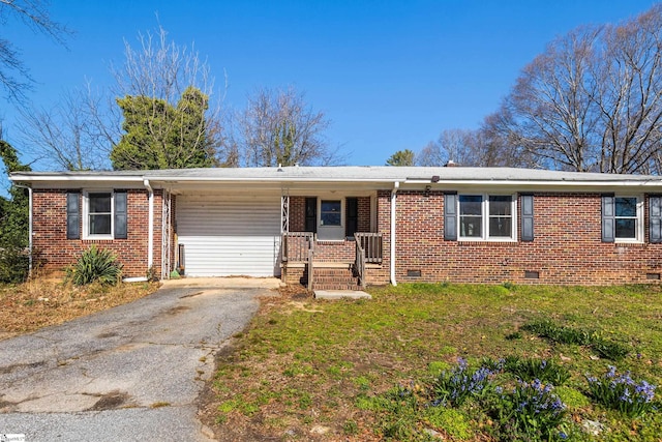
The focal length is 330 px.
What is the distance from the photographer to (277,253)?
1091cm

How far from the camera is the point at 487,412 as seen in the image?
114 inches

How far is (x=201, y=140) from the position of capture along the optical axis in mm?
20938

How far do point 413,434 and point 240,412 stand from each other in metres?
1.47

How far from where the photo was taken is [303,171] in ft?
38.9

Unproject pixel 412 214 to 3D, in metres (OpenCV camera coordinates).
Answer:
(2.34, -0.18, 9.43)

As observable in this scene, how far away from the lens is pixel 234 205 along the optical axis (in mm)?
10852

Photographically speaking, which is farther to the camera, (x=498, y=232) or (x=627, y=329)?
(x=498, y=232)

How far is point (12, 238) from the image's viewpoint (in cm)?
1075

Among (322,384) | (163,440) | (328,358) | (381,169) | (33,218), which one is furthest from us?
(381,169)

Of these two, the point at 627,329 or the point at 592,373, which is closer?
the point at 592,373

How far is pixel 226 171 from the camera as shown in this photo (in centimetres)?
1063

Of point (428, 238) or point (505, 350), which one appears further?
point (428, 238)

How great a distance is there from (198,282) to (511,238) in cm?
917

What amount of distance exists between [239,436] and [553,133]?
27.7 metres

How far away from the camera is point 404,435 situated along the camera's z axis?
8.39 feet

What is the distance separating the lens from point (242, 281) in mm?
9789

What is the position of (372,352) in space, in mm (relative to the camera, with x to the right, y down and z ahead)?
(559, 1753, 4371)

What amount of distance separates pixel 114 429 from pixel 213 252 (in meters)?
8.44

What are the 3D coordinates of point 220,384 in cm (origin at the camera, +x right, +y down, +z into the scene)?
(-114, 170, 340)

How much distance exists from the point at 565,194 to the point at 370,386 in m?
9.11

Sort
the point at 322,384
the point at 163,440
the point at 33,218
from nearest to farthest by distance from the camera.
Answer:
1. the point at 163,440
2. the point at 322,384
3. the point at 33,218

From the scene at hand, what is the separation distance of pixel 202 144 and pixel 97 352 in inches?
739
